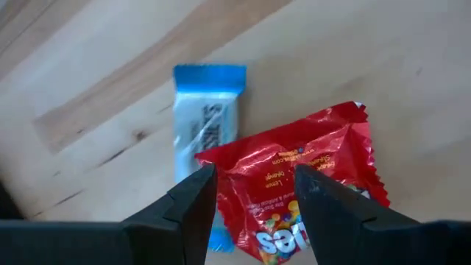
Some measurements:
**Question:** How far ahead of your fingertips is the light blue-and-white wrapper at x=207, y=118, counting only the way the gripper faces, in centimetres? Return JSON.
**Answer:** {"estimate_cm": 1.4}

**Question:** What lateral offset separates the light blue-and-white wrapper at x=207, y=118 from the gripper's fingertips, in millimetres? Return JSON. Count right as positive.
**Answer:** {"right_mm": -24}

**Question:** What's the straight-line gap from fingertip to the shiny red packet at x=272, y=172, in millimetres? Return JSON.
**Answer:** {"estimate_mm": 6}

